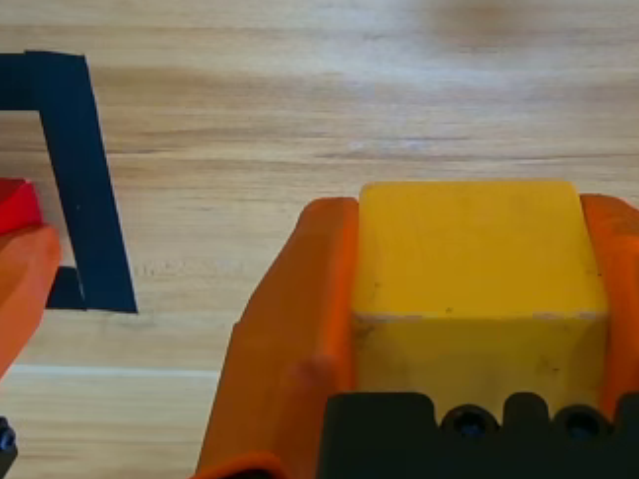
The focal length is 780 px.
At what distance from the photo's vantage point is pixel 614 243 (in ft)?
0.395

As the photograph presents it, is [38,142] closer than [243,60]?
No

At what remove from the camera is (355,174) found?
263mm

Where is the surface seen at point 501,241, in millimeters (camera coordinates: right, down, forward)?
(31, 0, 129)

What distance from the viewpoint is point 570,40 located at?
225 mm

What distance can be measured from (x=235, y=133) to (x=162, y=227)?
4.9 centimetres

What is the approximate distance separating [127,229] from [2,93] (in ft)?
0.200

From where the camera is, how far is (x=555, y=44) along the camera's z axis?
0.745ft

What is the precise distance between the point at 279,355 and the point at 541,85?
0.163 meters

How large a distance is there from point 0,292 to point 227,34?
0.102 metres

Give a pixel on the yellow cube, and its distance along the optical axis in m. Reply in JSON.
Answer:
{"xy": [478, 255], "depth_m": 0.127}

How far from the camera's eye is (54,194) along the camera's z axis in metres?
0.288

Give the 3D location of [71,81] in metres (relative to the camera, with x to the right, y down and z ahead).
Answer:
(-0.080, -0.052, 0.263)

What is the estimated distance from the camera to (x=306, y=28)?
23.9 centimetres

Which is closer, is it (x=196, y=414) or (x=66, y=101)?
(x=66, y=101)

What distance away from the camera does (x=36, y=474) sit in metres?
0.369

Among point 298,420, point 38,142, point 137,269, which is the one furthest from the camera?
point 137,269

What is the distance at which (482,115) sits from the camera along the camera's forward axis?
0.244m
